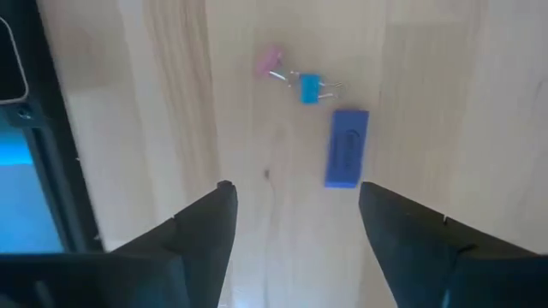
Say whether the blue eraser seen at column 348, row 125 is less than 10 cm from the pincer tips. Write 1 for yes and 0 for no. 1
